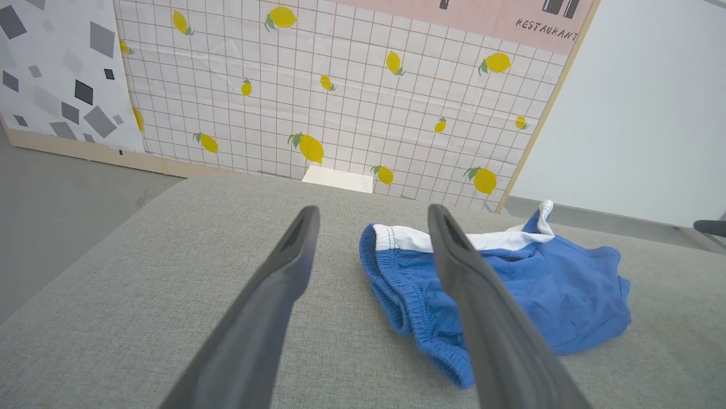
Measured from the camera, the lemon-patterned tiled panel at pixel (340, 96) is 836 millimeters away.
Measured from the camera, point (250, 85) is 835 millimeters away.
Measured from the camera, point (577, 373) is 219 millimeters away.
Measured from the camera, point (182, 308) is 226 millimeters away.
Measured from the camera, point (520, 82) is 785 millimeters away.
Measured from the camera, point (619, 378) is 220 millimeters away.
